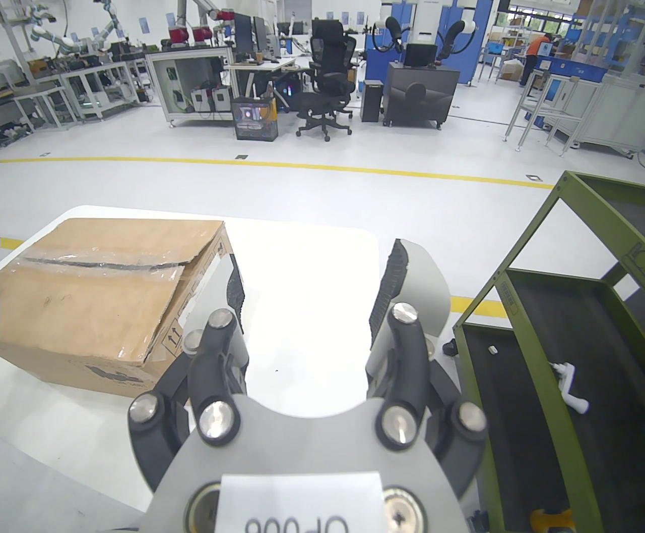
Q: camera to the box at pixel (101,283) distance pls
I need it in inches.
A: The box at pixel (101,283) sits about 12.4 inches away.
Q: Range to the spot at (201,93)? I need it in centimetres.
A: 299.8 centimetres from the camera.
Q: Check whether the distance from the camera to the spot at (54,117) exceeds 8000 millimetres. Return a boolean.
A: false
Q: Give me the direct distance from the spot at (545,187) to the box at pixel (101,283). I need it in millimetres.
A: Around 3102 millimetres.
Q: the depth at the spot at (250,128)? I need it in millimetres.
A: 2804 millimetres or so.
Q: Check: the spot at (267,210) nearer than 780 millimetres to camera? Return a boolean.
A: false
